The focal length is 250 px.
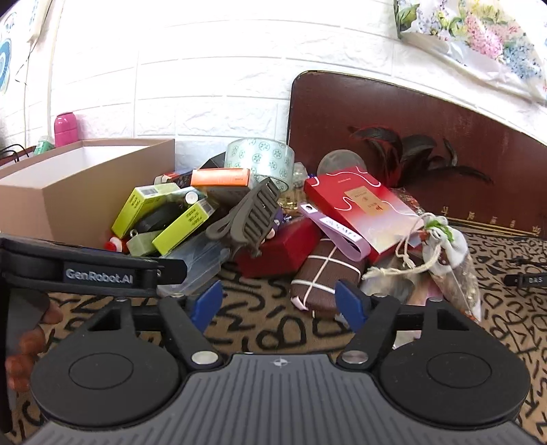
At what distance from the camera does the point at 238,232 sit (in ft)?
0.661

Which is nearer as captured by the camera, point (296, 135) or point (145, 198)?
point (145, 198)

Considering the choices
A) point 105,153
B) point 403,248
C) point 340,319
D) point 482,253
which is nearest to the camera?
point 340,319

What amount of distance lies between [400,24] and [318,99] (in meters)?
0.209

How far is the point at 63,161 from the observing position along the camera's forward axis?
0.387 m

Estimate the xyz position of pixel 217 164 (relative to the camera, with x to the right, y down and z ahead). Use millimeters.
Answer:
(-93, -87, 370)

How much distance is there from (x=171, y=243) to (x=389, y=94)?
0.403 meters

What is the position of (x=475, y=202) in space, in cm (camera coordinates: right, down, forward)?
(40.6, -4.1, 41.8)

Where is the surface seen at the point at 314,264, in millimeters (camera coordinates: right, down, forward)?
(35, 42, 252)

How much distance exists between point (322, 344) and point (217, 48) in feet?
1.565

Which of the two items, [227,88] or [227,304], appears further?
[227,88]

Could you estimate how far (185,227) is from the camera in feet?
0.802

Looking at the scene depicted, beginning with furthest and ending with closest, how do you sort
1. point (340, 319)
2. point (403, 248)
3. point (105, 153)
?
point (105, 153) → point (403, 248) → point (340, 319)

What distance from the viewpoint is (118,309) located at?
0.075 m

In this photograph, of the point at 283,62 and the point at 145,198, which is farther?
the point at 283,62

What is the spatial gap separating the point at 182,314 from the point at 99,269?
0.062 metres

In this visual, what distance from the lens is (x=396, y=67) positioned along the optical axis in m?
0.362

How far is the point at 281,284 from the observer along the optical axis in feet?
0.891

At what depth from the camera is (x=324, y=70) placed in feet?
1.250

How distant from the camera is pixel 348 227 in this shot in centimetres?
27.7

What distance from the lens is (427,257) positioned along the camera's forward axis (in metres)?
0.214

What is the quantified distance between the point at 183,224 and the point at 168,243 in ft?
0.087

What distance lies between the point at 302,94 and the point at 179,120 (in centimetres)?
23.6
